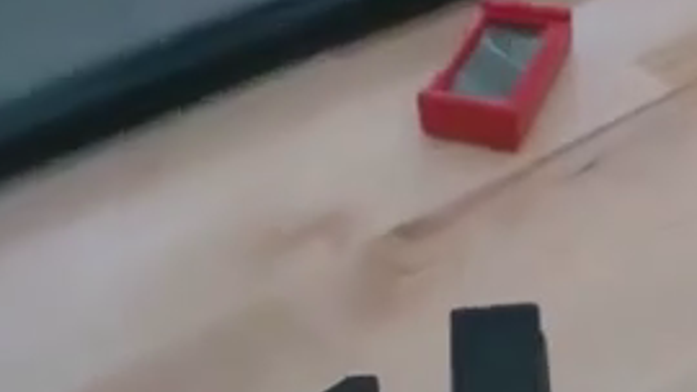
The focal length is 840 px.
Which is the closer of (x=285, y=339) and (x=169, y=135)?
(x=285, y=339)

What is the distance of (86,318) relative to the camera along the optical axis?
0.250 m

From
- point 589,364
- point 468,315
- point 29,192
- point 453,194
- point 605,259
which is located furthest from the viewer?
point 29,192

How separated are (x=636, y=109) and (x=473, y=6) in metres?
0.089

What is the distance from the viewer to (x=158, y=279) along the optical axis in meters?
0.256

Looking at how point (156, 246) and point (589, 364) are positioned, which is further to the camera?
point (156, 246)

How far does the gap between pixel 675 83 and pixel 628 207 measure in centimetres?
6.5

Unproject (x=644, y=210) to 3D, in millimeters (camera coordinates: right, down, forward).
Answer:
(88, 4, 240)

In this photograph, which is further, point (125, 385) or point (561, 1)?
point (561, 1)

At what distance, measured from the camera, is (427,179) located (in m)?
0.266

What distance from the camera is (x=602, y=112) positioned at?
276 millimetres

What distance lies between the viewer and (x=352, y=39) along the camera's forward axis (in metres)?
0.328

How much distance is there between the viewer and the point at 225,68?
1.027ft

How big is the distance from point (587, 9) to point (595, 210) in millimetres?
112

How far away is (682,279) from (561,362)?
4.4cm

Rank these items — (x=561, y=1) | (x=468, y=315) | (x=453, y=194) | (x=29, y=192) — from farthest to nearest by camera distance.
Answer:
(x=561, y=1) → (x=29, y=192) → (x=453, y=194) → (x=468, y=315)

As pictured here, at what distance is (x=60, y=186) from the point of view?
0.295m

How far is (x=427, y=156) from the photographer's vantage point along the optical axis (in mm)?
274

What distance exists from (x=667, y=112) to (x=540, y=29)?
56 mm

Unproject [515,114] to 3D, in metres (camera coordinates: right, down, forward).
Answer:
(0.053, -0.026, 0.262)

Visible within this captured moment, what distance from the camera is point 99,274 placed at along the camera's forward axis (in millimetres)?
262

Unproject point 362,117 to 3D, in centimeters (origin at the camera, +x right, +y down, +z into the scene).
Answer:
(0.6, -2.7, 29.5)
